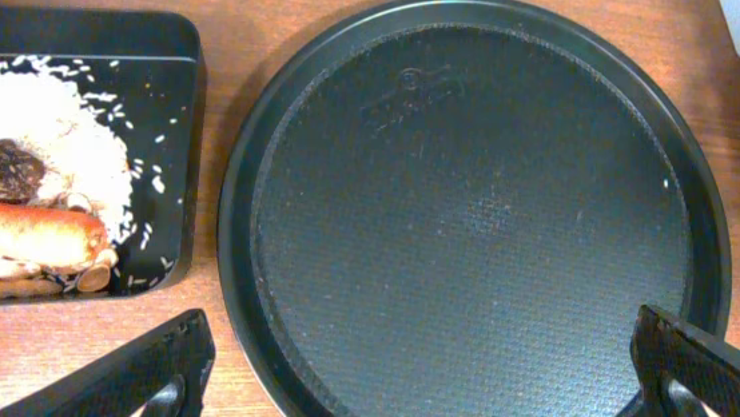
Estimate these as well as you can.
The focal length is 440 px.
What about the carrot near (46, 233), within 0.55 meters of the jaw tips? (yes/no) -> Yes
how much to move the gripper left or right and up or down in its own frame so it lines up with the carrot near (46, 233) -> Left: 0.221 meters and down: 0.067 meters
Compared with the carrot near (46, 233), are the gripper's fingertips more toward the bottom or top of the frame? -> Bottom
